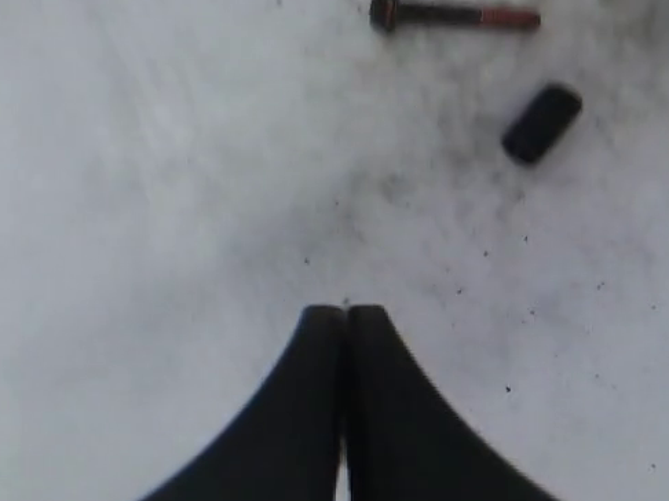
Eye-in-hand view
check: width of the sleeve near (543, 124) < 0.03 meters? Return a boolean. true
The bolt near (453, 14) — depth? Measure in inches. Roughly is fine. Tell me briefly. From the viewpoint of this photo, the bolt near (453, 14) is 12 inches away.
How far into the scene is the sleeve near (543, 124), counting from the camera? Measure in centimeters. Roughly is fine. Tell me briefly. The estimated depth of the sleeve near (543, 124) from the camera is 28 centimeters.
